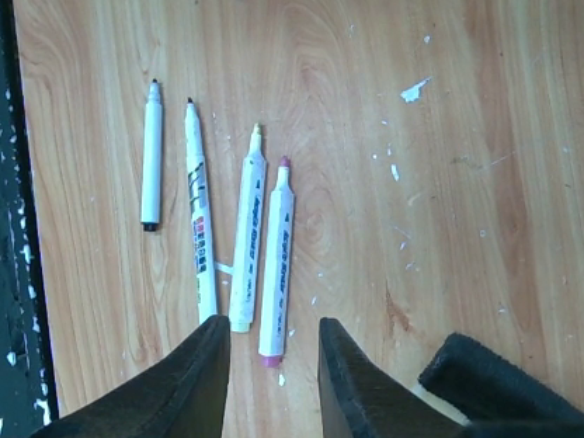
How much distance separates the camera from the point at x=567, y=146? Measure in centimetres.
27.0 centimeters
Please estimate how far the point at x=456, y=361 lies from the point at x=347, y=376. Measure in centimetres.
17.6 centimeters
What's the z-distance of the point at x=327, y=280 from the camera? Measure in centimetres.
28.9 centimeters
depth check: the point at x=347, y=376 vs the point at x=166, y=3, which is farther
The point at x=166, y=3
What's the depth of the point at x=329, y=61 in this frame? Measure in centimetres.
29.8 centimeters
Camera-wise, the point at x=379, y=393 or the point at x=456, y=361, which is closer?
The point at x=379, y=393
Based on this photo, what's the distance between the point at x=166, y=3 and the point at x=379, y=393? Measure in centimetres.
28.8 centimeters
